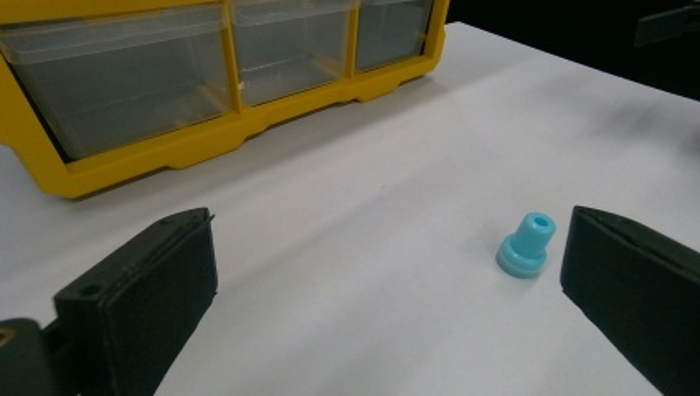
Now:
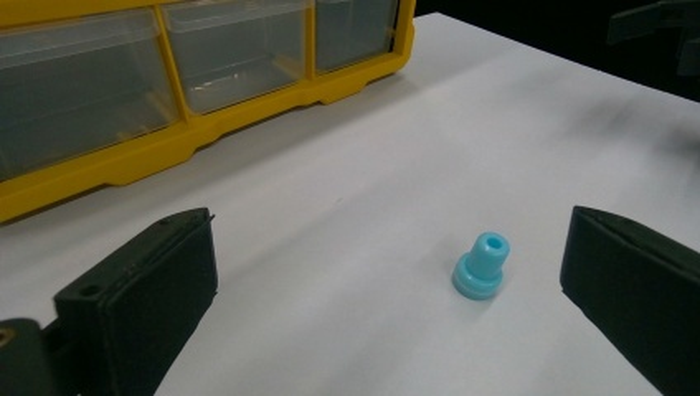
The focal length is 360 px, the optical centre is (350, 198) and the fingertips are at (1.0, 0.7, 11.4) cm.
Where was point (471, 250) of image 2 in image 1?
[517, 230]
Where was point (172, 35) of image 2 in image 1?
[236, 29]
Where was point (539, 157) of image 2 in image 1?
[566, 154]
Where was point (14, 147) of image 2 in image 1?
[86, 130]
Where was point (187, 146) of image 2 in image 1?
[238, 134]
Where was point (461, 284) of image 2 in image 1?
[507, 263]
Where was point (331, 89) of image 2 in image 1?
[367, 88]
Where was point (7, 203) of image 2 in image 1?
[83, 179]
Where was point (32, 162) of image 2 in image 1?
[103, 143]
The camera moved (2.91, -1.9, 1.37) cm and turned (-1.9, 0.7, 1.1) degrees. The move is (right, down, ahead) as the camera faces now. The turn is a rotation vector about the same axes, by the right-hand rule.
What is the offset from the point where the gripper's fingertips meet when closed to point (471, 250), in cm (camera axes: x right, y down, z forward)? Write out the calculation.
In image 1: (517, 230)
Lens distortion: small
With the camera's turn undone = (517, 230) rotated by (1.9, -0.7, -1.1) degrees = (512, 215)
Shift in x = 512 - 471 = 41 px
Pixels from centre = 512 - 350 = 162 px
Depth = (focal length * move right - pixels from centre * move ahead) / shift = (360 * 2.91 - 162 * 1.37) / 41 = (1047.6 - 221.94) / 41 = 825.66 / 41 = 20.1 cm
Right of the camera = (x - centre x) * depth / focal length = (471 - 350) * 20.1 / 360 = 6.8 cm
Down from the camera = (y - centre y) * depth / focal length = (250 - 198) * 20.1 / 360 = 2.9 cm
From the fingertips = (right, down, depth) - fingertips = (6.8, 2.9, 20.1) - (1.0, 0.7, 11.4) = (5.8, 2.2, 8.7) cm
Between the fingers? no
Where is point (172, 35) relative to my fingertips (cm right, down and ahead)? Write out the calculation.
In image 1: (236, 29)
Lens distortion: small
With the camera's turn undone = (236, 29) rotated by (1.9, -0.7, -1.1) degrees = (226, 16)
Shift in x = 226 - 172 = 54 px
Pixels from centre = 226 - 350 = -124 px
Depth = (focal length * move right - pixels from centre * move ahead) / shift = (360 * 2.91 - (-124) * 1.37) / 54 = (1047.6 - (-169.88)) / 54 = 1217.48 / 54 = 22.5 cm
Right of the camera ~ -11.2 cm
Down from the camera ~ -10.4 cm
From the fingertips = (right, down, depth) - fingertips = (-11.2, -10.4, 22.5) - (1.0, 0.7, 11.4) = (-12.2, -11.1, 11.1) cm
Between the fingers? no
